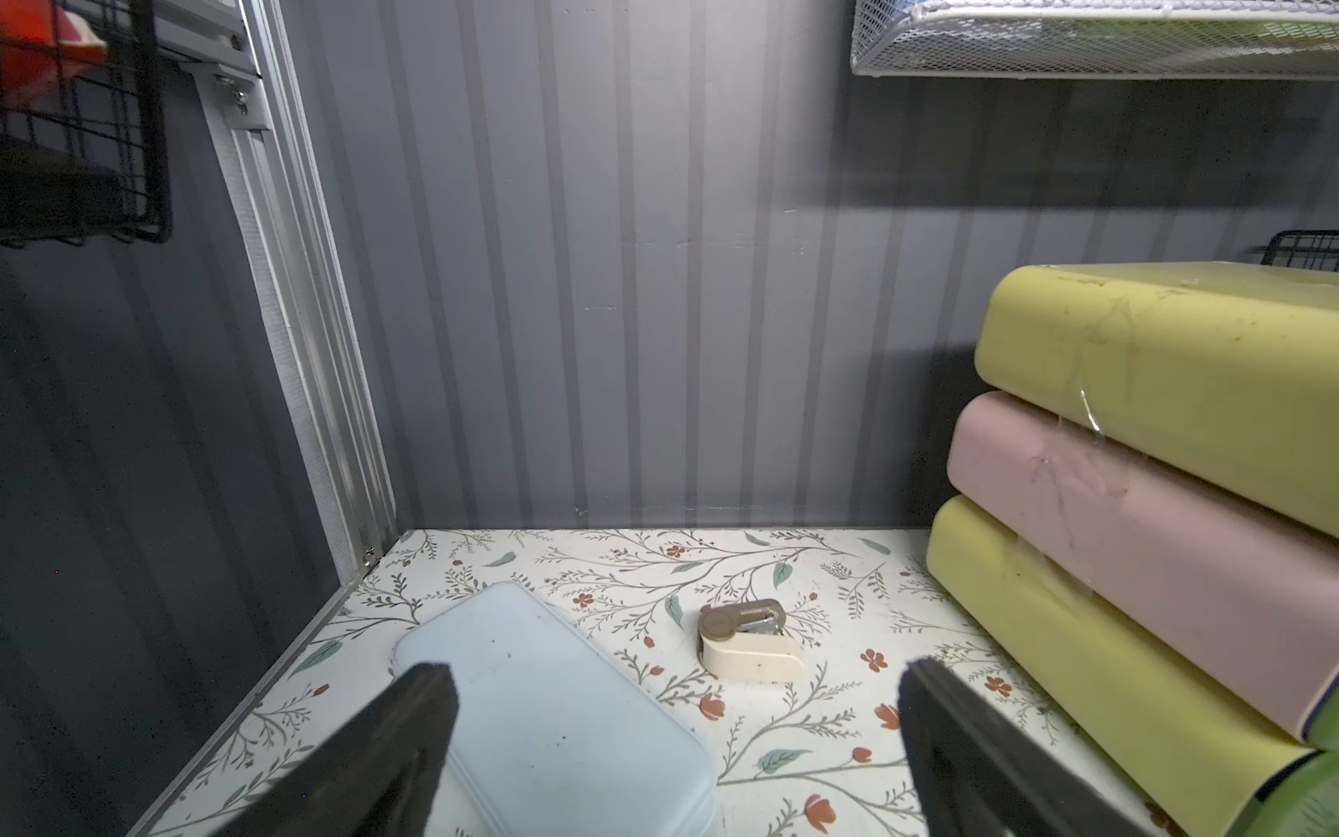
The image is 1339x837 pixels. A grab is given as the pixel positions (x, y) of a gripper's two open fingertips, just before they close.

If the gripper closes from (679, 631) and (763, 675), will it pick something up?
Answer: No

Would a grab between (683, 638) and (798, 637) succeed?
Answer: Yes

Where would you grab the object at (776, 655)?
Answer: [[690, 672], [796, 624]]

